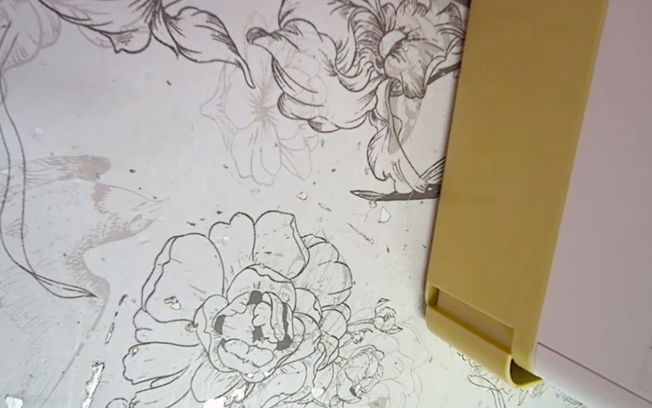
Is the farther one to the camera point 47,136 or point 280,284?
point 280,284

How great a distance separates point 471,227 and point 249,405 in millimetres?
133

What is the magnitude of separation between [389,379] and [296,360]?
6.3cm

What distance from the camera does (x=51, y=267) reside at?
18.3cm

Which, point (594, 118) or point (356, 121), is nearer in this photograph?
point (594, 118)

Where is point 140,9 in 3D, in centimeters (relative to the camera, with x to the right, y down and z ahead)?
(-6.6, -6.4, 18.2)

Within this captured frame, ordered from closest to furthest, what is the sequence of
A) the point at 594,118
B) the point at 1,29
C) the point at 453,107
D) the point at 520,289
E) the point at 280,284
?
the point at 1,29
the point at 594,118
the point at 520,289
the point at 280,284
the point at 453,107

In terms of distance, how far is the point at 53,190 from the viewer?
179mm

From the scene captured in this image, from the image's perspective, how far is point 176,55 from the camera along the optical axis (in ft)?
0.623

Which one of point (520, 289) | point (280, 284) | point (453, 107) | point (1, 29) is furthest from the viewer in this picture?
point (453, 107)

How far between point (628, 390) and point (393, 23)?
6.65 inches

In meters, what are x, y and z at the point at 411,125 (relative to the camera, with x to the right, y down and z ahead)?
(0.042, -0.036, 0.245)

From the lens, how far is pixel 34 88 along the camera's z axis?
171 mm

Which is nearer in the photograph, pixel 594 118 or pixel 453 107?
pixel 594 118

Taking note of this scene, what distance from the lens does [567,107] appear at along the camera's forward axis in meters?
0.195

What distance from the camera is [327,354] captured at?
24.8 cm

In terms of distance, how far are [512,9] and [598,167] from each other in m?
0.081

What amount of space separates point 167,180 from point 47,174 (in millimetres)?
41

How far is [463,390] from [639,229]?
17.1 cm

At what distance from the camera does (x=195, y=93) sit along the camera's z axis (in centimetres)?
19.5

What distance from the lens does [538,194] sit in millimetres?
203

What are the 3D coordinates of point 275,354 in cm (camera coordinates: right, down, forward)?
(-2.4, 6.8, 23.4)

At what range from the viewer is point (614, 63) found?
0.590 ft
